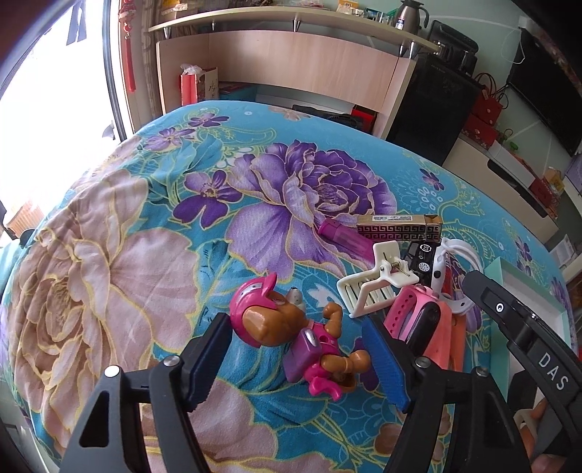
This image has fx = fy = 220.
Prompt: Tell me the distance from the viewpoint to the surface at 453,134.
Response: 33.2 inches.

Prompt: Do you think the surface at 445,166 or the surface at 315,314 is closer to the camera?
Response: The surface at 315,314.

Prompt: Is the surface at 460,294 farther from the camera than the surface at 411,171, or is it the other way around?
Response: The surface at 411,171.

Prompt: Please compute the straight-line distance between the surface at 411,171 and the surface at 460,294.
Response: 7.5 inches.

Prompt: What's the distance to the surface at 176,314 from the camera position?
Response: 5.4 inches.

Prompt: Determine the distance from the surface at 315,314 to the surface at 445,166.
Response: 53.6 inches.

